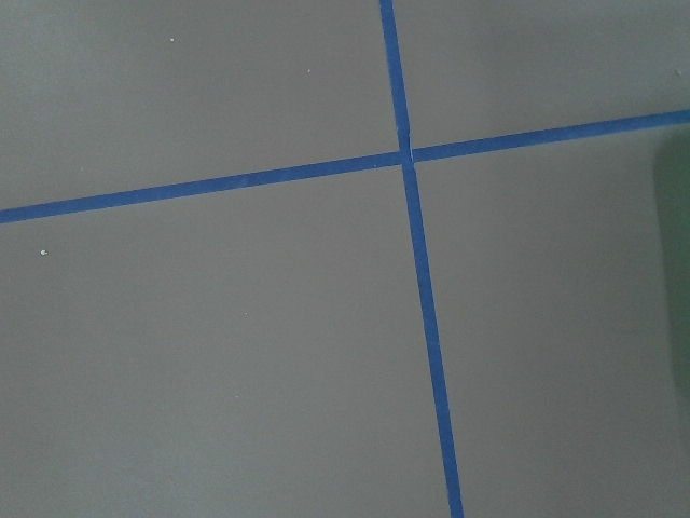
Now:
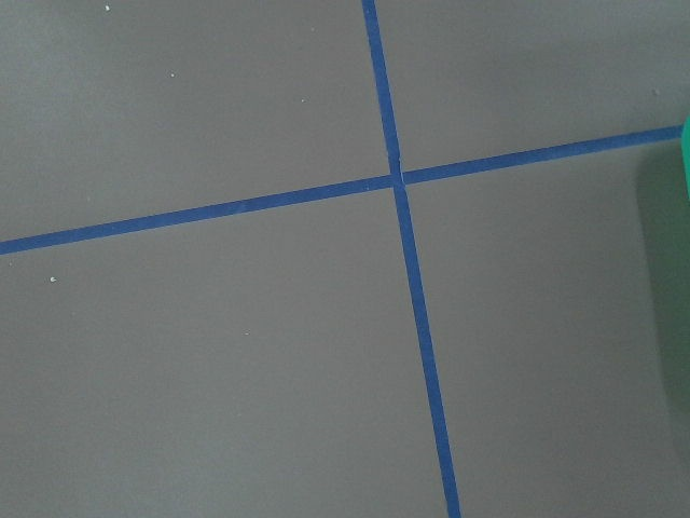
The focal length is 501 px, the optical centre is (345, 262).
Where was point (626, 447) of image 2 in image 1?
[634, 439]
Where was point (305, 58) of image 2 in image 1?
[313, 26]
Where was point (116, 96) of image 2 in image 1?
[113, 61]
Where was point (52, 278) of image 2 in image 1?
[43, 252]
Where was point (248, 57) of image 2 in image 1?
[253, 23]
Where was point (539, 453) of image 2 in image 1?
[544, 443]
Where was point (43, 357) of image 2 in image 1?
[32, 334]
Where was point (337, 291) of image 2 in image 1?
[341, 272]
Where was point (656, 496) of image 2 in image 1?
[661, 490]
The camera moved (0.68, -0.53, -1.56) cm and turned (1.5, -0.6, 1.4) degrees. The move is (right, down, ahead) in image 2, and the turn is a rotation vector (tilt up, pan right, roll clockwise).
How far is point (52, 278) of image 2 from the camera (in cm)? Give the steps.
In image 1: (43, 252)
Lens distortion: small
Without the rotation = (43, 252) rotated by (-1.5, 0.6, -1.4) degrees = (50, 272)
Disparity in y = 272 - 278 = -6 px, too small to triangulate
Depth ≈ 39.8 cm
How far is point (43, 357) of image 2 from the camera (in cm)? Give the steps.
In image 1: (32, 334)
Lens distortion: small
Without the rotation = (32, 334) rotated by (-1.5, 0.6, -1.4) degrees = (40, 354)
Disparity in x = 40 - 43 = -3 px, too small to triangulate
Depth ≈ 39.9 cm
